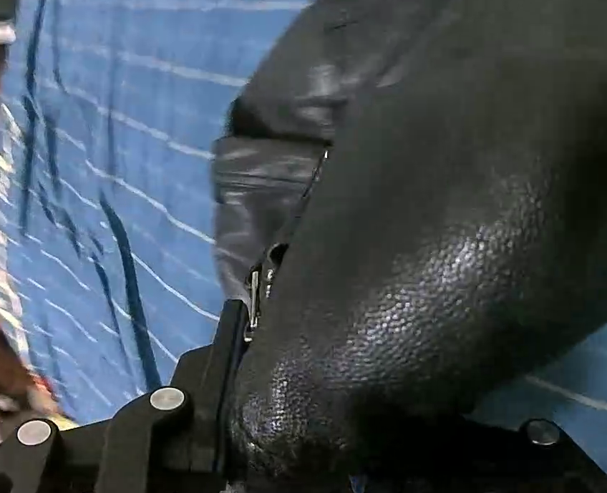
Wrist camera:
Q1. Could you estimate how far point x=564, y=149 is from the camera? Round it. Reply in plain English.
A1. Maybe 6 cm.

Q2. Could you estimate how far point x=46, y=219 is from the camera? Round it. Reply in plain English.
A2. Maybe 53 cm.

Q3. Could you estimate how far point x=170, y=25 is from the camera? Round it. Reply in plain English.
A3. Maybe 35 cm.

